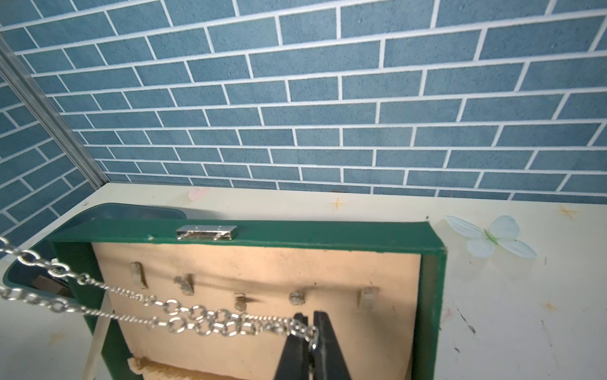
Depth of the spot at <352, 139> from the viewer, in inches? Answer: I'd estimate 16.6 inches.
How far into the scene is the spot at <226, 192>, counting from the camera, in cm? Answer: 53.5 centimeters, roughly.
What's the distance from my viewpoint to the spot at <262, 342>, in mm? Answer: About 155 millimeters.
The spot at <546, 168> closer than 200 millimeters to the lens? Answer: no
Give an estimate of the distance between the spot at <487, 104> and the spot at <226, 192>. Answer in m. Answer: Straight line: 0.517 meters.
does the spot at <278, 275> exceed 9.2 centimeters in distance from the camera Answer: yes
